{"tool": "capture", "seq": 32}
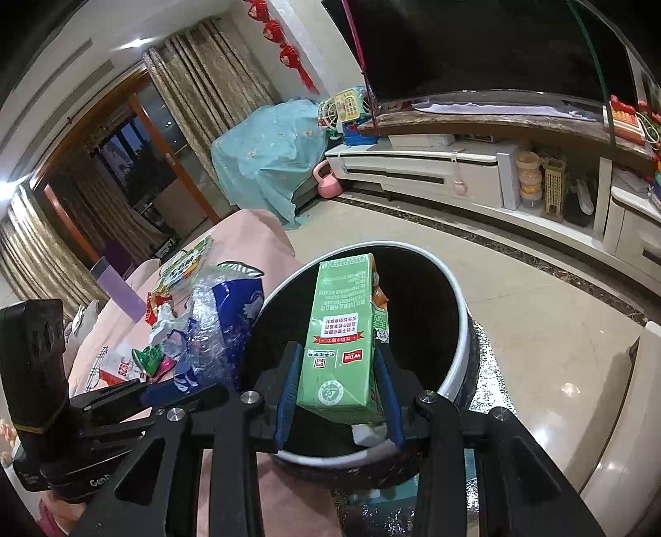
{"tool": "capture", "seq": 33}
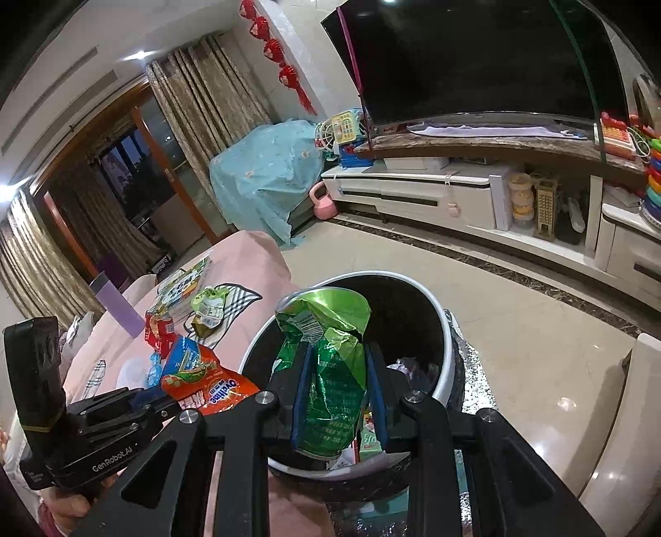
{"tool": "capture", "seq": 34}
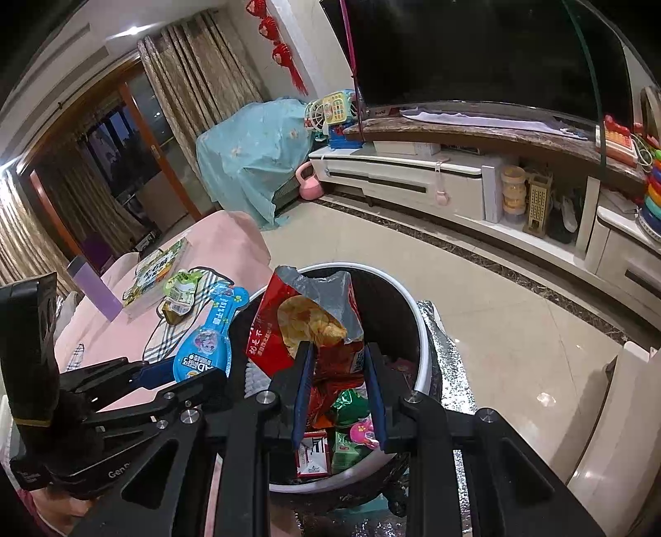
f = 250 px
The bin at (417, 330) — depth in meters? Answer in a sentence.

It's 0.16 m away.

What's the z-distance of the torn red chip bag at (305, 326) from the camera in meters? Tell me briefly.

Maybe 0.12 m.

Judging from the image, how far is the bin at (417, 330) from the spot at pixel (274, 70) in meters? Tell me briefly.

2.30 m or so.

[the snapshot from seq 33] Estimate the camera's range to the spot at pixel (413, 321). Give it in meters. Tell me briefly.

Estimated at 0.24 m.

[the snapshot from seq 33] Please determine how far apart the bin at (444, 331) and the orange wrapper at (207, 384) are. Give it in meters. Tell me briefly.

Approximately 0.18 m.

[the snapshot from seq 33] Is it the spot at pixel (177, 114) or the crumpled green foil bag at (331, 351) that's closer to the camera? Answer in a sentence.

That would be the crumpled green foil bag at (331, 351).

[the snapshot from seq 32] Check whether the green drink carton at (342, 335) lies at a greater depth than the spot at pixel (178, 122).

No.

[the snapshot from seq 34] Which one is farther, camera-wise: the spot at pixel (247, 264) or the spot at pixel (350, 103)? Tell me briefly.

The spot at pixel (350, 103), I'd say.

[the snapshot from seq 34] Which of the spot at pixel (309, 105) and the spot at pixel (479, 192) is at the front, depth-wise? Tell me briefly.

The spot at pixel (479, 192).

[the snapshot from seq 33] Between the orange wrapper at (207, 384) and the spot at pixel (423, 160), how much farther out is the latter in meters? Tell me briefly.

Looks like 0.73 m.

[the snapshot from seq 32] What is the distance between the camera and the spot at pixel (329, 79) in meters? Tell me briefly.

Somewhere near 1.29 m.

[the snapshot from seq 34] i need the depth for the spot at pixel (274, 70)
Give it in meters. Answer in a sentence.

I'd say 1.51 m.

